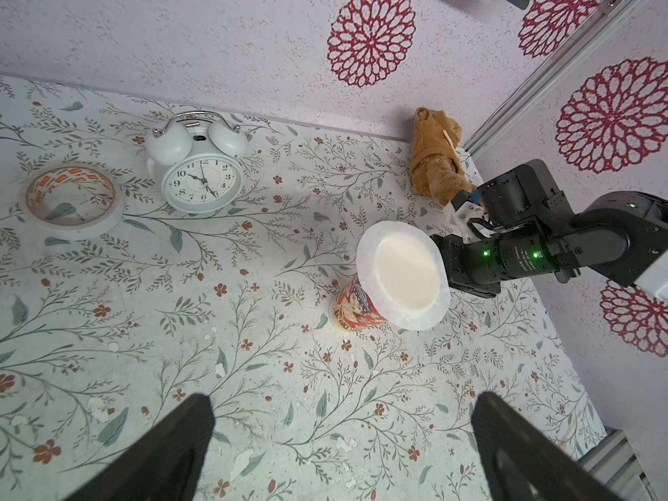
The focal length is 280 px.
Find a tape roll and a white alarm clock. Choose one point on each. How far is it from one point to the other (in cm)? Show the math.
Tape roll: pixel (69, 199), depth ≈ 34.7 cm
White alarm clock: pixel (195, 148), depth ≈ 32.5 cm
Gap across the image ≈ 17.6 cm
Depth gap = 34.7 − 32.5 = 2.2 cm
Total distance = √(gap across the image² + depth gap²) = √(17.6² + 2.2²) = 17.7 cm
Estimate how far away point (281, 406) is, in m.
0.353
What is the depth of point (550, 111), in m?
0.687
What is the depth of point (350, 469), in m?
0.355
